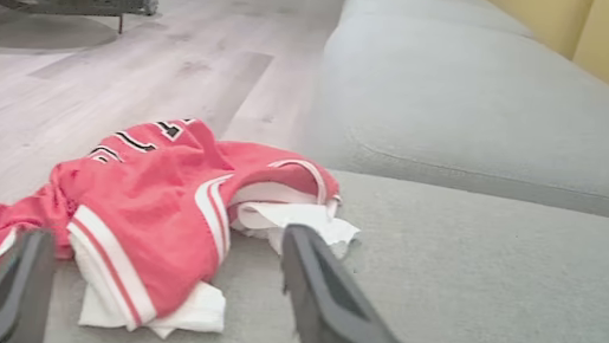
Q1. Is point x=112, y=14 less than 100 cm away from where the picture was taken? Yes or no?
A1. no

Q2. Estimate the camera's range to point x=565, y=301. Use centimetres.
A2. 42 cm

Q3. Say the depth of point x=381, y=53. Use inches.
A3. 48 in

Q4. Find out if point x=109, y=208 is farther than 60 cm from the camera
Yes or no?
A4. no

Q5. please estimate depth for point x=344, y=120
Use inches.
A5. 35 in

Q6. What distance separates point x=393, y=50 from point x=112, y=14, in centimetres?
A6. 199 cm

